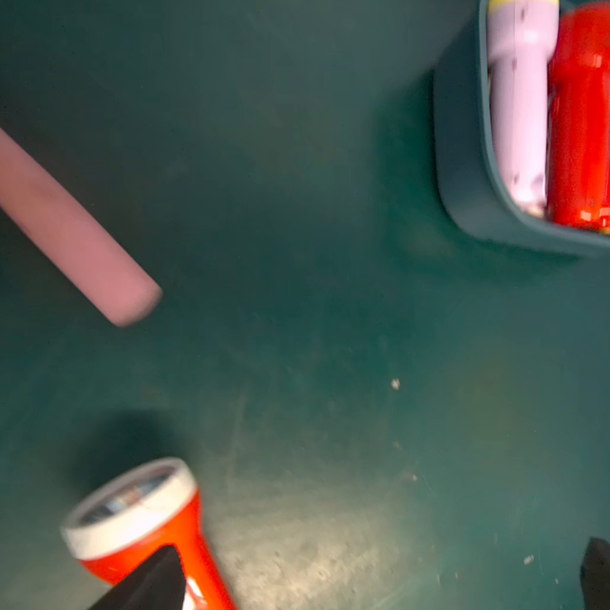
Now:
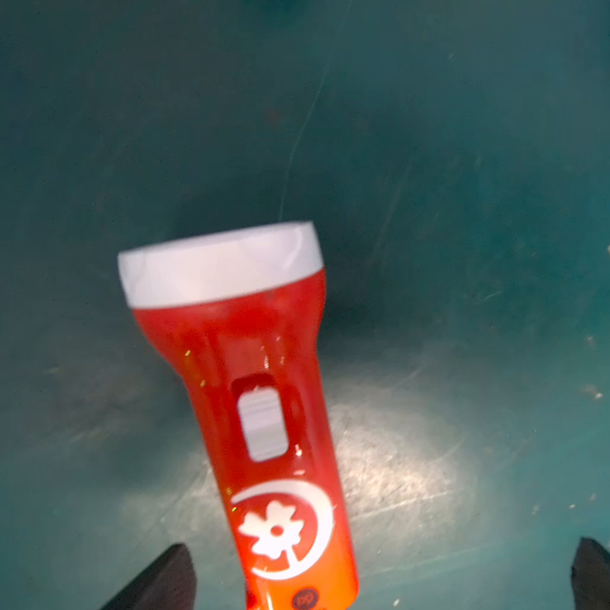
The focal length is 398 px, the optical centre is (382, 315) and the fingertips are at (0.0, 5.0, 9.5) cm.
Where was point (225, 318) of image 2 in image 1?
[141, 547]
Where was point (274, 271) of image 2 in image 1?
[166, 508]
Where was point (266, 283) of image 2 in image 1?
[162, 517]
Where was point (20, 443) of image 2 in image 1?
out of view
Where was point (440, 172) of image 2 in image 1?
[266, 383]
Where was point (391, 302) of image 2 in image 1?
[252, 472]
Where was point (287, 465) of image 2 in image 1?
out of view
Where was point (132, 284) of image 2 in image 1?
[76, 546]
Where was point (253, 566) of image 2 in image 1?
out of view
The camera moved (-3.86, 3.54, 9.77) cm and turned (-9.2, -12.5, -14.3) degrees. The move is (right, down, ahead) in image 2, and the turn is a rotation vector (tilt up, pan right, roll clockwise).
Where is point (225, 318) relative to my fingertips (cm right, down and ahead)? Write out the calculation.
Same point in image 1: (141, 547)
Lens distortion: small, but non-square pixels can throw off triangulation
Depth by eye ≈ 8.9 cm
Right of the camera = (x − centre x) × depth / focal length = (225 − 382) × 8.9 / 398 = -3.5 cm
Down from the camera = (y − centre y) × depth / focal length = (318 − 315) × 8.9 / 398 = 0.1 cm
From the fingertips = (right, down, depth) − fingertips = (-3.5, 0.1, 8.9) − (0.0, 5.0, 9.5) = (-3.5, -4.9, -0.6) cm
Would closing now pinch that exact spot? no
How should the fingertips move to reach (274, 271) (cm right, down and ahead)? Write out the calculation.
Same point in image 1: (166, 508)
Lens distortion: small, but non-square pixels can throw off triangulation
Depth by eye ≈ 9.1 cm
Right of the camera = (x − centre x) × depth / focal length = (274 − 382) × 9.1 / 398 = -2.5 cm
Down from the camera = (y − centre y) × depth / focal length = (271 − 315) × 9.1 / 398 = -1.0 cm
From the fingertips = (right, down, depth) − fingertips = (-2.5, -1.0, 9.1) − (0.0, 5.0, 9.5) = (-2.5, -6.0, -0.4) cm
Would closing now pinch that exact spot? no
